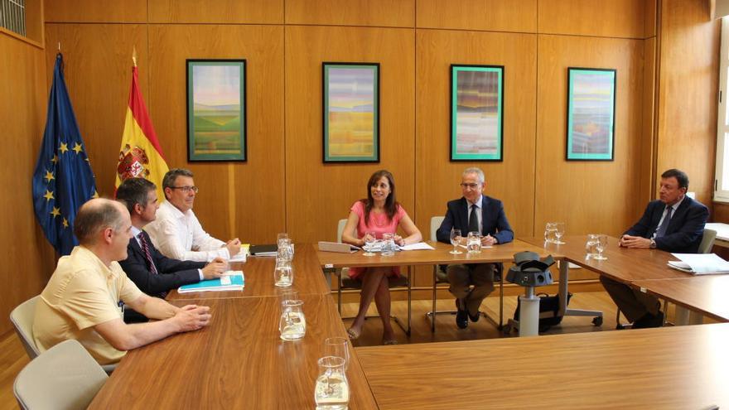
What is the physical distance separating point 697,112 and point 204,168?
16.4 ft

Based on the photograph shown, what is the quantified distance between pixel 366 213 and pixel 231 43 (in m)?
2.11

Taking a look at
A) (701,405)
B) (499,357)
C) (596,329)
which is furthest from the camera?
(596,329)

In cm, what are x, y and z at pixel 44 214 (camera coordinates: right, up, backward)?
(-264, -8, -475)

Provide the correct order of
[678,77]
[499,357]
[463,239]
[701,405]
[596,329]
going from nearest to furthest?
1. [701,405]
2. [499,357]
3. [463,239]
4. [596,329]
5. [678,77]

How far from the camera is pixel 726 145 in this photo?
5918mm

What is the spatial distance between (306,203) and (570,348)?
3.76 m

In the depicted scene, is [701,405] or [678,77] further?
[678,77]

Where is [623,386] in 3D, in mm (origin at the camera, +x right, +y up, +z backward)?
(775, -543, -1723)

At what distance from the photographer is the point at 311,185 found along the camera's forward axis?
5543 mm

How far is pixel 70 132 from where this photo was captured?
4.89 meters

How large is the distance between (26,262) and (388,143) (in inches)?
131

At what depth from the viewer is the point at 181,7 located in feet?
17.1

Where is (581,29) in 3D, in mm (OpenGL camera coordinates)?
(2212, 1786, -5852)

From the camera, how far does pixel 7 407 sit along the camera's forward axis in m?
3.28

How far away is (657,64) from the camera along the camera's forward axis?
5.85 meters

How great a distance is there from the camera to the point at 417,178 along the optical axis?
5.68m

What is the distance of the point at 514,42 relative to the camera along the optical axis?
5734mm

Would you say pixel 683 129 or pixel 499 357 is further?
pixel 683 129

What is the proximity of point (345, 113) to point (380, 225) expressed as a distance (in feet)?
4.63

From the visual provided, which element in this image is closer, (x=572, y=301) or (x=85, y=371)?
(x=85, y=371)

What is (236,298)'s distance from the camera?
275 centimetres

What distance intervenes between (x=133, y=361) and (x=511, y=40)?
492 cm
